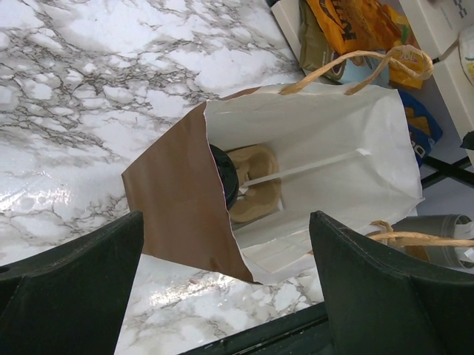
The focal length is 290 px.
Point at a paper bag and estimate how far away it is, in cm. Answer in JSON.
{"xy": [341, 147], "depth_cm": 34.1}
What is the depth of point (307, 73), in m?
0.58
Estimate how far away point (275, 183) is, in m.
0.45
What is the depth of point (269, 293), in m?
0.49
